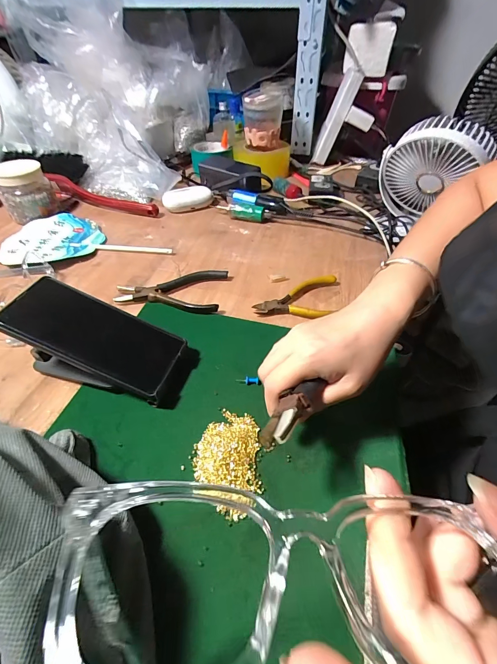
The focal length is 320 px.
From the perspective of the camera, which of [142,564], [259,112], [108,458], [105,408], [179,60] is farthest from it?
[179,60]

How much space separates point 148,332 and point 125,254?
217 mm

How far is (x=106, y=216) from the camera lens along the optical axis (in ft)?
1.965

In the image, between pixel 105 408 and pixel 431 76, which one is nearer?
pixel 105 408

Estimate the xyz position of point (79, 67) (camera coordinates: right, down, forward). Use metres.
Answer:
(-0.370, -0.579, 0.699)

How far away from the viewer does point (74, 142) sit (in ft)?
2.138

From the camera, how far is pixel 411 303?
0.799 feet

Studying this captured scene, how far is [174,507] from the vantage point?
9.85 inches

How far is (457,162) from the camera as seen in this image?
0.431m

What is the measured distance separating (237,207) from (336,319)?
0.375 meters

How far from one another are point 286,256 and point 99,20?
2.081 ft

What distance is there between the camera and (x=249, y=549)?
0.231 m

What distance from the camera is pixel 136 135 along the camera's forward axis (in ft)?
1.828

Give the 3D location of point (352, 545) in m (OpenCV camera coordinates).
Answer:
(0.075, 0.154, 0.230)

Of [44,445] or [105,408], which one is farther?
[105,408]

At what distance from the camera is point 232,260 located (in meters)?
0.477

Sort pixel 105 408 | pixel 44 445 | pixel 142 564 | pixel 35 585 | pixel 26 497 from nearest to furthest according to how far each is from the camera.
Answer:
pixel 35 585
pixel 26 497
pixel 142 564
pixel 44 445
pixel 105 408

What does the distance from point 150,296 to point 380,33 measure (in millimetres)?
734

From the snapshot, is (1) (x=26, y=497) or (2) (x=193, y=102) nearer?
(1) (x=26, y=497)

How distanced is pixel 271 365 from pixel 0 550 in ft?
0.597

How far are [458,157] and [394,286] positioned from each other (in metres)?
0.305

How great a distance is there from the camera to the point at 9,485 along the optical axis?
0.533 feet

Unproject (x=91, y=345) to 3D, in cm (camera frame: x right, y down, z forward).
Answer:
(-15.0, 1.3, 30.4)
